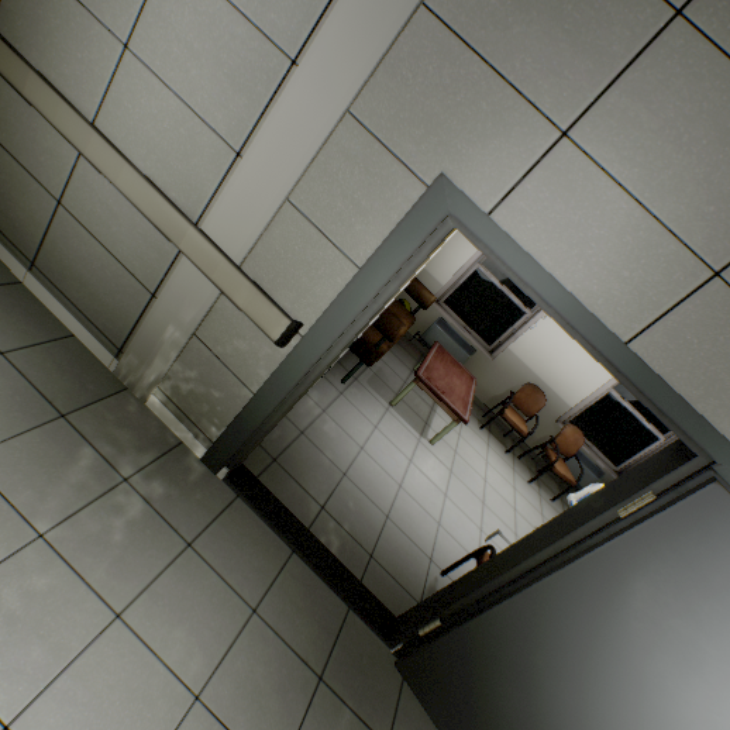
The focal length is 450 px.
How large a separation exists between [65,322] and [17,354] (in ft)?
1.42

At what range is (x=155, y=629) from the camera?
201 cm

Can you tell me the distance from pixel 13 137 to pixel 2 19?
23.4 inches

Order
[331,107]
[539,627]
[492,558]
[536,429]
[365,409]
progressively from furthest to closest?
[536,429] > [365,409] > [492,558] > [539,627] > [331,107]

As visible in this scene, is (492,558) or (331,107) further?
(492,558)

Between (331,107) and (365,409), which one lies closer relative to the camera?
(331,107)

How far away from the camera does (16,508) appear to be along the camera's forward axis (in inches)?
77.1

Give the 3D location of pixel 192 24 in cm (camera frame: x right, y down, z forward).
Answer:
(-83, -163, 213)

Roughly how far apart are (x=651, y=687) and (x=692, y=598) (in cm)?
48

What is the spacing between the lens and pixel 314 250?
2279mm

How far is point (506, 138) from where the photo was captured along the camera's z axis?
192 centimetres

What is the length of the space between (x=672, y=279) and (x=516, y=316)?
17.2 ft

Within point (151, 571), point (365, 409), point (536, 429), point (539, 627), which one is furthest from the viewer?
point (536, 429)

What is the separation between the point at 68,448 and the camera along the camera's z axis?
2309 mm

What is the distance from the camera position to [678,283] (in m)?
1.89

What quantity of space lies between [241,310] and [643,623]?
8.07 ft

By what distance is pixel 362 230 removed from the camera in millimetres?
2185

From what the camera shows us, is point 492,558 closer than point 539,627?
No

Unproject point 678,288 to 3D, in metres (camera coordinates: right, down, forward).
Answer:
(1.26, -0.31, 1.90)

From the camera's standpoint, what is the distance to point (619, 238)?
1.91 meters

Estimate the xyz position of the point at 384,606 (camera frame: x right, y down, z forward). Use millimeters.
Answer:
(119, 1621, 3018)

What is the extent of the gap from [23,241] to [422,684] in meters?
3.69

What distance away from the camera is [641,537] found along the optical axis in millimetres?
2096
